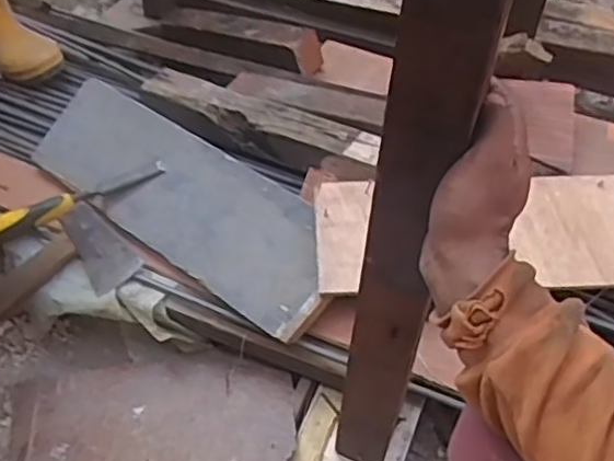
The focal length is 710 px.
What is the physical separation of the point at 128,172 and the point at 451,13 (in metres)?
0.620

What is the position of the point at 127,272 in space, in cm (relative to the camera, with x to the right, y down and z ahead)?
(-21.1, 4.9, 82.7)

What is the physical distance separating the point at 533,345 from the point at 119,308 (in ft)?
1.820

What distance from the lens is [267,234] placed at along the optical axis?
0.820 metres

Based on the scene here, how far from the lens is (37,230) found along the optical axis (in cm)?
86.0

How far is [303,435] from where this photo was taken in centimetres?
76.0

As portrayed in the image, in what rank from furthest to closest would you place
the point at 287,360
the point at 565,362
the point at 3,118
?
the point at 3,118 → the point at 287,360 → the point at 565,362

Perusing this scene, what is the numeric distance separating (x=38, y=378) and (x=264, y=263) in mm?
314

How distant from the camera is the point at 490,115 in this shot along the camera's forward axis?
43.1 centimetres

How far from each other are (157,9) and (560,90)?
73.4 centimetres

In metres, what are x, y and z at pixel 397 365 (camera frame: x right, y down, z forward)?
(0.076, 0.112, 0.590)

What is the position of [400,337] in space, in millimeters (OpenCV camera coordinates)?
(74, 86, 566)

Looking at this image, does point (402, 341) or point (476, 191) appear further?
point (402, 341)

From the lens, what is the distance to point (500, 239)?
1.351ft

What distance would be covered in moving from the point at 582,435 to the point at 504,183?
143 millimetres

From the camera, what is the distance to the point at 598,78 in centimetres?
114.9

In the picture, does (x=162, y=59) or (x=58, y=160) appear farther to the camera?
(x=162, y=59)

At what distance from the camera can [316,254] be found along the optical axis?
789 mm

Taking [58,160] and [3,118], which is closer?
[58,160]

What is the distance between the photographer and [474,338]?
395 mm

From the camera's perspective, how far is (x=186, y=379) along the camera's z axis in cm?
83.3

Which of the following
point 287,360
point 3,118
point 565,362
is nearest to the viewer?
point 565,362

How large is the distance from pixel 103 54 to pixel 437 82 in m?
0.894
